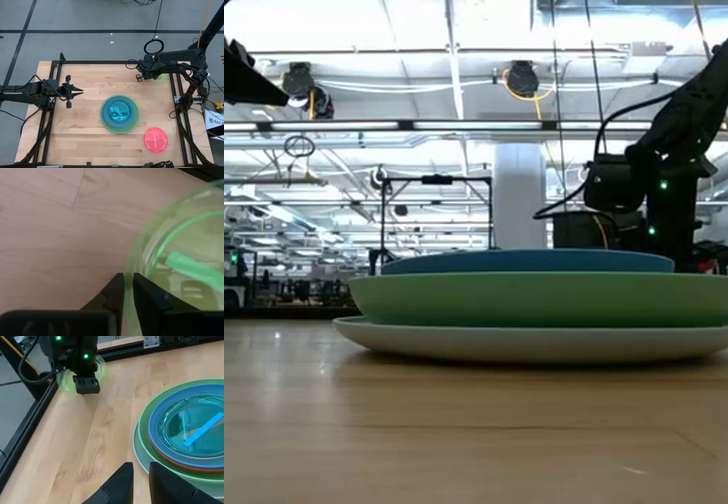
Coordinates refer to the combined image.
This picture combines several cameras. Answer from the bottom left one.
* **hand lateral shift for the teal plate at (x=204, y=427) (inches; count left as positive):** -5
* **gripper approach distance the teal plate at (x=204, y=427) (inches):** 10
